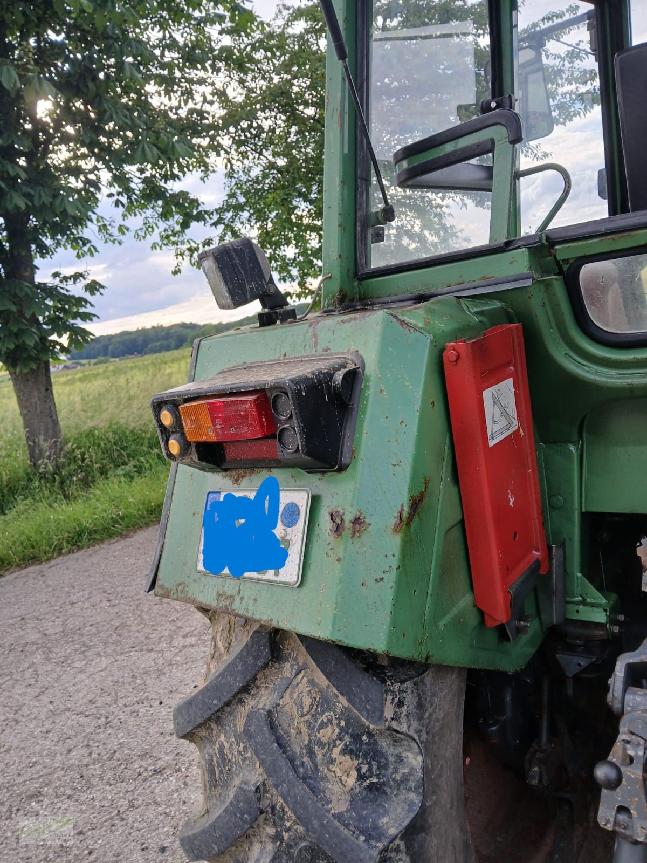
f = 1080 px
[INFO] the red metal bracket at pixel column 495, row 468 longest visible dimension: 0.69 m.
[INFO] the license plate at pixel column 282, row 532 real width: 0.27 m.
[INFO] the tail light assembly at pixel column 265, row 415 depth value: 2.28 m.
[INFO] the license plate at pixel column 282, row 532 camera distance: 2.36 m.
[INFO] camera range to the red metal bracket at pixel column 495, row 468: 2.43 m.
